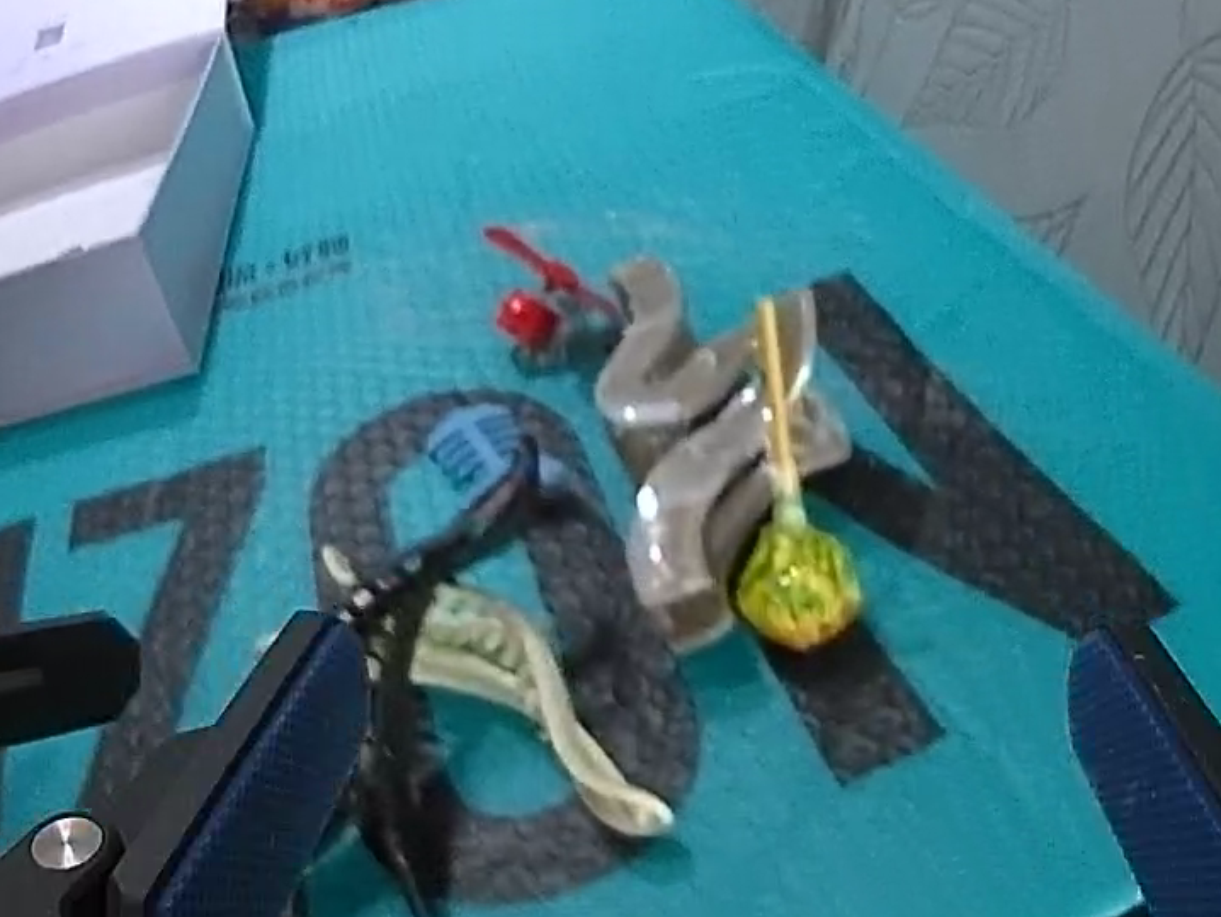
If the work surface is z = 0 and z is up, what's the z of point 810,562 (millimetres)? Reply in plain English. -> Its height is 21 mm.
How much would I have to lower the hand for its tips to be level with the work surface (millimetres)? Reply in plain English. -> The tips are 88 mm up.
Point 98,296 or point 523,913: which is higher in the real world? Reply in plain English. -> Point 98,296 is higher.
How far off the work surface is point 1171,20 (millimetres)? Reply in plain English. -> Its height is 31 mm.
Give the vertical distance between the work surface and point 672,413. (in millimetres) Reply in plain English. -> It's 30 mm up.
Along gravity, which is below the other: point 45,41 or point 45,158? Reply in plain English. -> Point 45,158 is lower.
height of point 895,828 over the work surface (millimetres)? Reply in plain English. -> Its height is 0 mm.
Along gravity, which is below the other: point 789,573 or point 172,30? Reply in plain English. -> It's point 789,573.
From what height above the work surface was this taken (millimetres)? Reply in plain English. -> The camera is at 194 mm.
